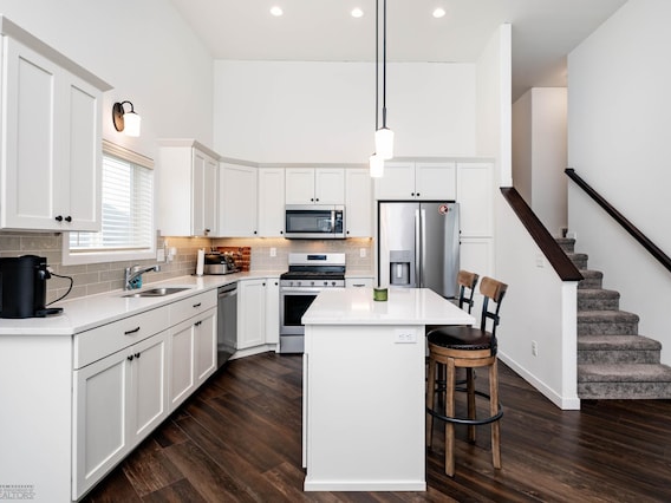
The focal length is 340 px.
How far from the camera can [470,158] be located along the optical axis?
4.09 metres

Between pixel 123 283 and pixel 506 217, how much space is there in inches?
150

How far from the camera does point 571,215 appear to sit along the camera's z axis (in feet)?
14.4

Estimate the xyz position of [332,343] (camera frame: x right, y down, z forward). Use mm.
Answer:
(-14, 488, 1818)

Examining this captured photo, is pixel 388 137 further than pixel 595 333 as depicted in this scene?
No

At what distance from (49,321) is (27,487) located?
760mm

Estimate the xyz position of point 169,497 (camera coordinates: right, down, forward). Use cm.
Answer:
(-85, 127, 178)

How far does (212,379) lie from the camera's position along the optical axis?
3274 mm

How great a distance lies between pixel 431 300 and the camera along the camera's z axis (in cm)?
236

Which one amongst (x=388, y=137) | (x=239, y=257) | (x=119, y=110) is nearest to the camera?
(x=388, y=137)

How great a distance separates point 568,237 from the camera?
4.36m

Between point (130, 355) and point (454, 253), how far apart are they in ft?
10.7

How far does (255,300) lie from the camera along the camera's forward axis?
401 cm

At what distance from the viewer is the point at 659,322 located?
3.06 metres

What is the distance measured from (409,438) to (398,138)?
391 centimetres

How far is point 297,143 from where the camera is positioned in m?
4.75

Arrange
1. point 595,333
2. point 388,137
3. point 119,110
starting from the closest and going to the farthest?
1. point 388,137
2. point 119,110
3. point 595,333

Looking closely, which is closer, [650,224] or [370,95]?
[650,224]

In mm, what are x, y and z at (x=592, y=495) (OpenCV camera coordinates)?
(1326, 1258, 1730)

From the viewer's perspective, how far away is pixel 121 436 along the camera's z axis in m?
1.95

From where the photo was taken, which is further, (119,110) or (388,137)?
(119,110)

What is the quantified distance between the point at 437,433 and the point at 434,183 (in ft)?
9.15

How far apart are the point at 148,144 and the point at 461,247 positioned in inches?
137
